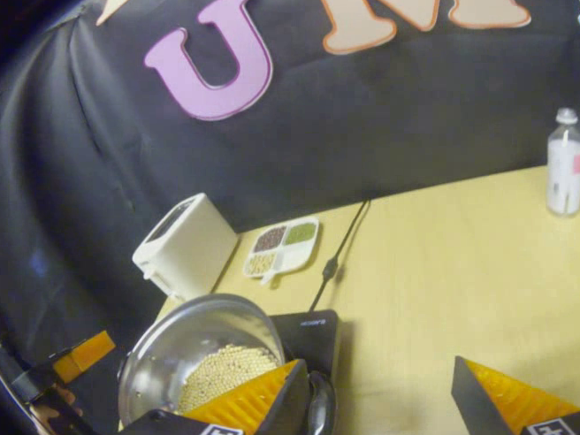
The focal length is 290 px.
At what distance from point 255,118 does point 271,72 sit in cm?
10.6

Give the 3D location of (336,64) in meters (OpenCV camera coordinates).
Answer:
(0.054, -0.288, 0.406)

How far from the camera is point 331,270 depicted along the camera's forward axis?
41.6 centimetres

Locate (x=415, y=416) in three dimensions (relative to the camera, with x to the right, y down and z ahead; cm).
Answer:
(11.0, 23.1, 20.0)

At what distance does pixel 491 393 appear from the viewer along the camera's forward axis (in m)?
0.069

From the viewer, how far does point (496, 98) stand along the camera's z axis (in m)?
0.355

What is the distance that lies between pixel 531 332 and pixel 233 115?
615 mm

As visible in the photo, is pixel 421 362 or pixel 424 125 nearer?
pixel 421 362

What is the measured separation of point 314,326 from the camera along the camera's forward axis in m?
0.314

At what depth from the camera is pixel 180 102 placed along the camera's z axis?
1.721 ft

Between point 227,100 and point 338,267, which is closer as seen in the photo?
point 338,267

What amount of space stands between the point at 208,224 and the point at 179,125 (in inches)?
10.05

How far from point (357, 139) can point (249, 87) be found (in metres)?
0.233

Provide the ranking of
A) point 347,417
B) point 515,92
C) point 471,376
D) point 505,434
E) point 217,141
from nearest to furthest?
point 505,434 → point 471,376 → point 347,417 → point 515,92 → point 217,141

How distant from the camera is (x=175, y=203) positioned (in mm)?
713

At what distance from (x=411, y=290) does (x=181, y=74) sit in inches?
24.18

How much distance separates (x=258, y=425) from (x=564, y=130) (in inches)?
18.31

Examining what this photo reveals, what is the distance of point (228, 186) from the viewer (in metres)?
0.642

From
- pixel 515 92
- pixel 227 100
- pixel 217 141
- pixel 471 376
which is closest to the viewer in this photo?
pixel 471 376

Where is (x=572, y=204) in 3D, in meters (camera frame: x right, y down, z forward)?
(0.411, -0.039, 0.267)

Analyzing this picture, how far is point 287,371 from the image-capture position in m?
0.125

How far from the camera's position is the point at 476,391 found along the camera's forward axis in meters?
0.080

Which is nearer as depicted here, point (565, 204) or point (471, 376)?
point (471, 376)
